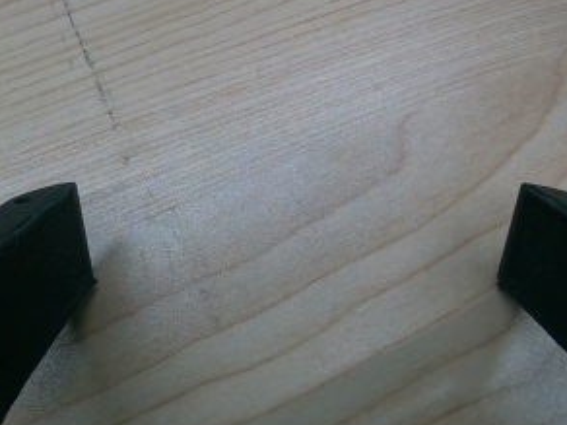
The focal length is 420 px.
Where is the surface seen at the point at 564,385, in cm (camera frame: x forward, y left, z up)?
(9.0, -5.9, -3.7)

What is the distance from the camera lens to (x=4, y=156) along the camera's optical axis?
102 millimetres

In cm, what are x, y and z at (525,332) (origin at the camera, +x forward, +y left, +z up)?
(9.4, -5.3, -2.7)

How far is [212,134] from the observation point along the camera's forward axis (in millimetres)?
108

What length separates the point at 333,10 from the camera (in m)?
0.127

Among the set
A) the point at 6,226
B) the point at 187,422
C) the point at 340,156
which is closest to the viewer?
the point at 6,226

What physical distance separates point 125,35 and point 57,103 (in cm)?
2.8

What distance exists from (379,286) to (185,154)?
0.057 metres

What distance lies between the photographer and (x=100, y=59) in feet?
0.378

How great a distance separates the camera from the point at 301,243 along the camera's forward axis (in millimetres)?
99

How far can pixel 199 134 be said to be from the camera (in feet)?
0.355

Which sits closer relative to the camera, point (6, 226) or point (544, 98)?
point (6, 226)

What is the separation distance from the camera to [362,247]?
0.099 m

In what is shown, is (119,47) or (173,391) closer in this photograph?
(173,391)

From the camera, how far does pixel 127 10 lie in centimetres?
12.2

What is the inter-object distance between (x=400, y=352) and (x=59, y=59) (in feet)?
0.382

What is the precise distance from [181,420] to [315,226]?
5.1 cm

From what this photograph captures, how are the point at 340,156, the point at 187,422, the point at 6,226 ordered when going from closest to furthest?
the point at 6,226, the point at 187,422, the point at 340,156

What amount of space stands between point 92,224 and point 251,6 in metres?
0.079

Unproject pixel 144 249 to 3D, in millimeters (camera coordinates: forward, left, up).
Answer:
(96, 32, -9)

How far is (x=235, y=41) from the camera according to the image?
4.74 inches

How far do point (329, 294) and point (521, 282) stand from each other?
1.52 inches
